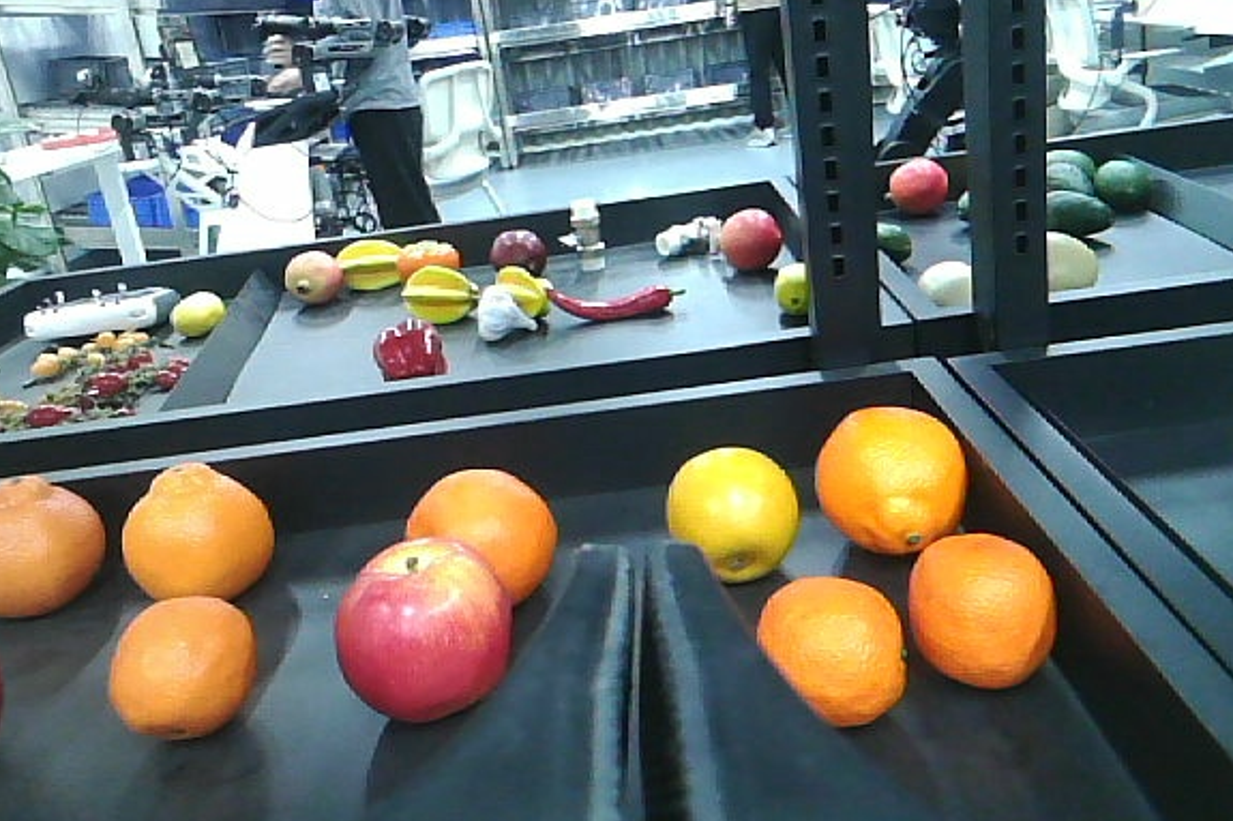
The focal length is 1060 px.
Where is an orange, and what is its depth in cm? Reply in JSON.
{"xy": [496, 530], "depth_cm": 65.6}
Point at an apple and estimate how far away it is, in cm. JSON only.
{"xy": [423, 627], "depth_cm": 55.9}
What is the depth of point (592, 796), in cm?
7.0
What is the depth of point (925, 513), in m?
0.65
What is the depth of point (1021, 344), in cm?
82.8
